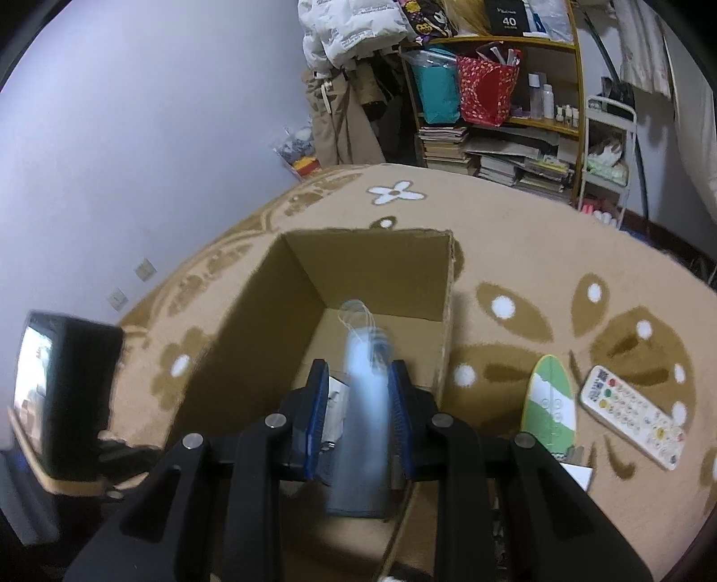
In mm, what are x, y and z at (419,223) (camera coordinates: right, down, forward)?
(85, -103, 366)

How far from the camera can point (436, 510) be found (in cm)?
15.4

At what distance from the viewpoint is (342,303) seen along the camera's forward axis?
0.28 metres

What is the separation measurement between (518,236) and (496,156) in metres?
0.81

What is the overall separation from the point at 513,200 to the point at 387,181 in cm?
23.7

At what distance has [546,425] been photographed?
16.2 cm

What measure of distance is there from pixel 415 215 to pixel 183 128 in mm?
1133

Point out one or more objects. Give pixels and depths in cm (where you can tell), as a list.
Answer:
- crowded wooden bookshelf (516, 134): 80.1 cm
- green-and-white surfboard-shaped board (549, 403): 17.1 cm
- pale blue cylindrical bottle (359, 448)

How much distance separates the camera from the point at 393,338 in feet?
0.84

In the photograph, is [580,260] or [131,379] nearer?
[580,260]

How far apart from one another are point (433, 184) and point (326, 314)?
1.019 ft

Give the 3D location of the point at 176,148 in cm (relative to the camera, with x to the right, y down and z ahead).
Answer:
(-77.8, -64.4, 87.5)

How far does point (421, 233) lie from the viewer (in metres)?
0.18

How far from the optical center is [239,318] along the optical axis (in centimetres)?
18.9

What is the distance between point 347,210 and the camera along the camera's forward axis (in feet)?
1.44

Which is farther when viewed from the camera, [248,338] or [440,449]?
[248,338]

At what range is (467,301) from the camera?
0.866ft

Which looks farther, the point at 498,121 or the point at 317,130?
the point at 317,130
